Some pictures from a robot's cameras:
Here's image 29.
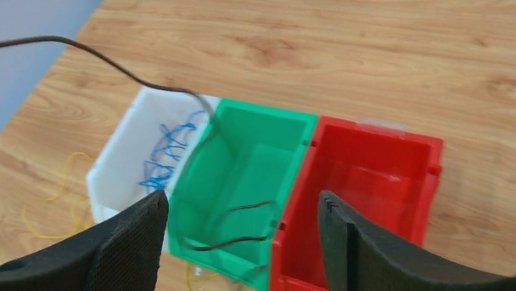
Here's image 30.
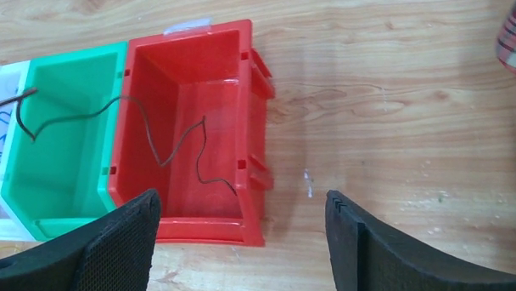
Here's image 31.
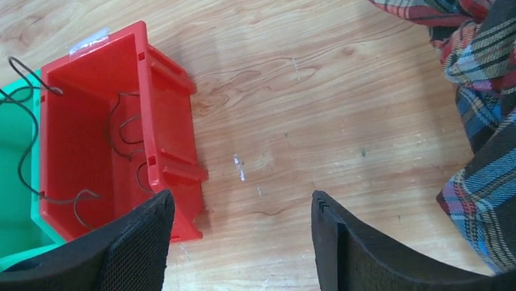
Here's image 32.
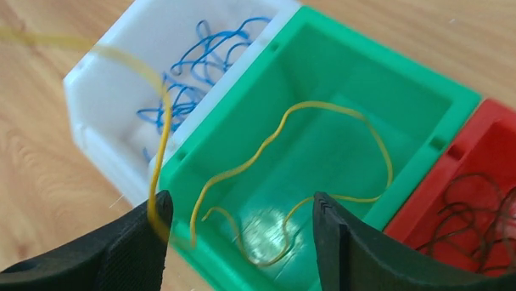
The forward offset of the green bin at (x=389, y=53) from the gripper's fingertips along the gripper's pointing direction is 9.6 cm.
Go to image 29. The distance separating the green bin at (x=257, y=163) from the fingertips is 31.4 cm.
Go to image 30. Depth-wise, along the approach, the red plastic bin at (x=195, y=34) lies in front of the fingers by 19.7 cm.
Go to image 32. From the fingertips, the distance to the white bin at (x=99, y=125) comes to 21.1 cm.
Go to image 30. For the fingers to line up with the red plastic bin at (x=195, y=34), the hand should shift 4.8 cm left.
